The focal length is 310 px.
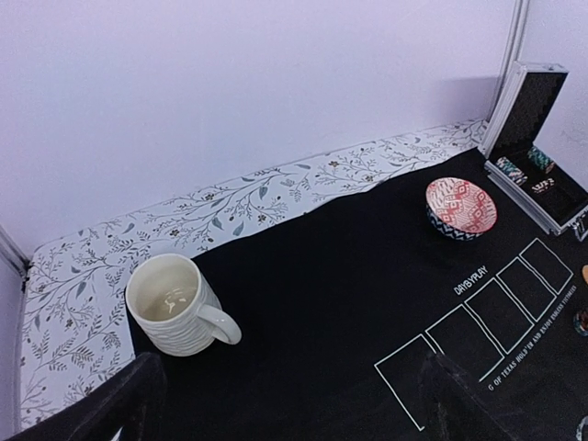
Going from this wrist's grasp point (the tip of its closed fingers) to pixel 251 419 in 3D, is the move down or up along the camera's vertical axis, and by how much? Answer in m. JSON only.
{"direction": "down", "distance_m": 0.164}

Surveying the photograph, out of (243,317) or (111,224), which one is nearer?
(243,317)

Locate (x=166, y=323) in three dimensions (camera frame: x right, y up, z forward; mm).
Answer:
(-123, -106, 281)

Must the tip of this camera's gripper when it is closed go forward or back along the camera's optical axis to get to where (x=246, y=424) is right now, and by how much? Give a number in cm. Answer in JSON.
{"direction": "forward", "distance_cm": 18.5}

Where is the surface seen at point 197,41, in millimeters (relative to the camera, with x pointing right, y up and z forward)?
(-131, 244, 378)

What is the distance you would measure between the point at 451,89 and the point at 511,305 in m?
0.50

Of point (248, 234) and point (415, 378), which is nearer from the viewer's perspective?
point (415, 378)

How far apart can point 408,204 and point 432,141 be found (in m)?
0.24

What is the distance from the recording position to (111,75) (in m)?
0.36

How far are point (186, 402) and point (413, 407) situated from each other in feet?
0.83

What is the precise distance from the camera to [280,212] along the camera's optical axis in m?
0.50

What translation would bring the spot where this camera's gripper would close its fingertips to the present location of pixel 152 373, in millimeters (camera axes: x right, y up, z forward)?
(-45, 1, -8)

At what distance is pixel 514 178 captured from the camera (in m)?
0.49

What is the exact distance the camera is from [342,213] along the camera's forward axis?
19.09 inches

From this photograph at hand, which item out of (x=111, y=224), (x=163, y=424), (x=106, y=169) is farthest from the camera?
(x=111, y=224)

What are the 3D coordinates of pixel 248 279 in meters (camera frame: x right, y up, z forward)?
(-0.057, -0.084, 0.409)

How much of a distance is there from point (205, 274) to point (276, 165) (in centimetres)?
25.8

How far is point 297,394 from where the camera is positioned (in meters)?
0.30

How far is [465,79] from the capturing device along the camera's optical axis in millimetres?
616

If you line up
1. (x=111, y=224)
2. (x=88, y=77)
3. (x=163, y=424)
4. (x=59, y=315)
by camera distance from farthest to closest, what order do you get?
(x=111, y=224)
(x=59, y=315)
(x=88, y=77)
(x=163, y=424)

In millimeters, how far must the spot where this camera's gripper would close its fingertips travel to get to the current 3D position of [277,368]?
260

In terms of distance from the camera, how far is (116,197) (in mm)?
484

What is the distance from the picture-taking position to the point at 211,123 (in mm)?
474

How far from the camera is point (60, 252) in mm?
451

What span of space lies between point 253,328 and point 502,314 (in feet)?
1.09

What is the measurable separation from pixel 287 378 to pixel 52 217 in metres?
0.47

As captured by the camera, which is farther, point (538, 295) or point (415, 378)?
point (538, 295)
